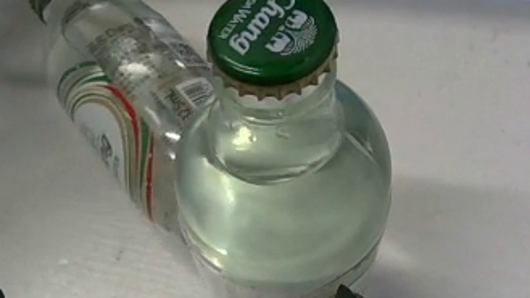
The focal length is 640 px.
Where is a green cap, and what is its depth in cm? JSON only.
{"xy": [274, 31], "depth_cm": 13.2}
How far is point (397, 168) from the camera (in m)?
0.299
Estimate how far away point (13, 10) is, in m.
0.381
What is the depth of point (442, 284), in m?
0.273
